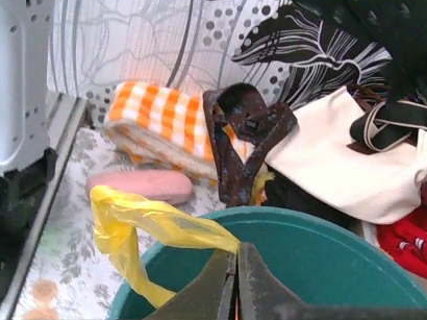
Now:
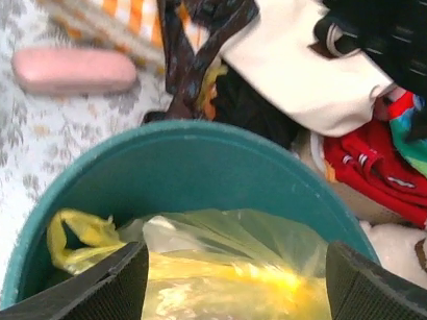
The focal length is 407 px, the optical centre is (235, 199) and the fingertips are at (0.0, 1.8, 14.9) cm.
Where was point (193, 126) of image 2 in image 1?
[253, 211]
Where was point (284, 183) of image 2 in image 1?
[345, 261]
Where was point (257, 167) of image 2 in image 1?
[317, 246]
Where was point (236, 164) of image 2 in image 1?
[297, 246]
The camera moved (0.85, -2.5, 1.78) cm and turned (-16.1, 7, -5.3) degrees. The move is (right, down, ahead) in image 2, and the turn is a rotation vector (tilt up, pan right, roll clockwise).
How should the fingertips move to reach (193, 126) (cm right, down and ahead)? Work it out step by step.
Same point in image 1: (253, 211)
Lens distortion: small
Corrected for the turn = (253, 211) rotated by (16.1, -7, 5.3) degrees = (207, 94)
Parallax in y = 94 − 126 = -32 px
Pixels from centre = 94 − 199 = -105 px
Depth = (focal length × move down − pixels from centre × move ahead) / parallax = (407 × (-2.5) − (-105) × 1.78) / (-32) = (-1017.5 − (-186.9)) / (-32) = -830.6 / (-32) = 26.0 cm
Right of the camera = (x − centre x) × depth / focal length = (193 − 235) × 26.0 / 407 = -2.7 cm
Down from the camera = (y − centre y) × depth / focal length = (126 − 199) × 26.0 / 407 = -4.7 cm
From the fingertips = (right, down, depth) − fingertips = (-2.7, -4.7, 26.0) − (0.0, 1.8, 14.9) = (-2.7, -6.5, 11.1) cm
Between the fingers? no
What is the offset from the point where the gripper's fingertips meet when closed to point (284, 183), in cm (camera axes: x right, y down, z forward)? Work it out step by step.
Same point in image 1: (345, 261)
Lens distortion: small
Corrected for the turn = (345, 261) rotated by (16.1, -7, 5.3) degrees = (292, 153)
Parallax in y = 153 − 183 = -30 px
Pixels from centre = 153 − 199 = -46 px
Depth = (focal length × move down − pixels from centre × move ahead) / parallax = (407 × (-2.5) − (-46) × 1.78) / (-30) = (-1017.5 − (-81.88)) / (-30) = -935.62 / (-30) = 31.2 cm
Right of the camera = (x − centre x) × depth / focal length = (284 − 235) × 31.2 / 407 = 3.8 cm
Down from the camera = (y − centre y) × depth / focal length = (183 − 199) × 31.2 / 407 = -1.2 cm
From the fingertips = (right, down, depth) − fingertips = (3.8, -1.2, 31.2) − (0.0, 1.8, 14.9) = (3.8, -3.0, 16.3) cm
Between the fingers? no
